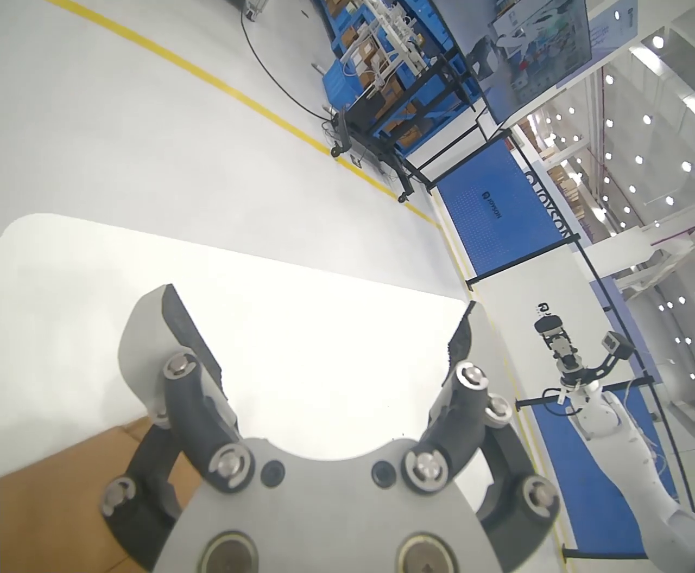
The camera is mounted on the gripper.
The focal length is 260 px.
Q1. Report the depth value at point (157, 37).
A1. 1.21 m

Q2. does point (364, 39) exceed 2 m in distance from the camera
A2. yes

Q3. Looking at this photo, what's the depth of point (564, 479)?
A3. 2.28 m

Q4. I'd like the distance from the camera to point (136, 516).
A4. 0.06 m

